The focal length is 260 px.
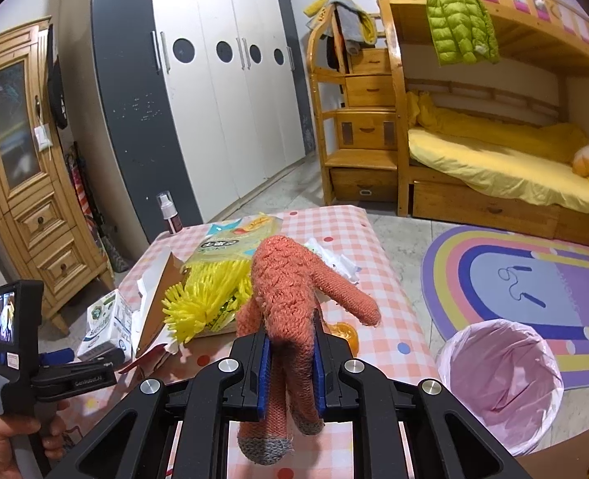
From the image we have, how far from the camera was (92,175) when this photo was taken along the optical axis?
105.2cm

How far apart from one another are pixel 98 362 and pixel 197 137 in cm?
139.4

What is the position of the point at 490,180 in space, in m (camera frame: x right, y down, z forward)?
(0.952, -0.300, 0.946)

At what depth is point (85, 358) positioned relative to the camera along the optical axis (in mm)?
192

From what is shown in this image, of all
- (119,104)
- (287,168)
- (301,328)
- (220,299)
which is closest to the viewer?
(301,328)

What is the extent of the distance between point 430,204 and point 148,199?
1.422 m

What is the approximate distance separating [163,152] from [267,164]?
3.221 ft

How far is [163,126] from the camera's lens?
1.083 meters

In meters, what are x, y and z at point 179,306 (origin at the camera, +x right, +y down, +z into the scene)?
(-0.100, 0.057, 0.200)

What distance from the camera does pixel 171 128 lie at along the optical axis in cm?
112.6

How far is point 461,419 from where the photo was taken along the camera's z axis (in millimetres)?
45

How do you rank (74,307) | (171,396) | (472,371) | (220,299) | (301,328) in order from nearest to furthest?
(171,396) → (301,328) → (220,299) → (472,371) → (74,307)

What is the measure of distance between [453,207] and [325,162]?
74.2cm

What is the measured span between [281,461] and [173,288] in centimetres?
17.5

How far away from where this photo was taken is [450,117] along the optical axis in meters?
1.706

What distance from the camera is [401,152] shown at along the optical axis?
1.146 metres

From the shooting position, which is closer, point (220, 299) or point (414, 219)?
point (220, 299)

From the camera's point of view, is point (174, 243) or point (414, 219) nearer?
point (174, 243)

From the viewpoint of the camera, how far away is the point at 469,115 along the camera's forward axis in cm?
176.8

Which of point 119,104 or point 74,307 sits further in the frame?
point 74,307

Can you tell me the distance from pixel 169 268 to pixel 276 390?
0.803 ft

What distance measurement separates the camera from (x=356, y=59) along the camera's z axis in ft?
5.832

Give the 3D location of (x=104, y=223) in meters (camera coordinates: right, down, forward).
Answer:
(-1.101, -0.111, 1.185)
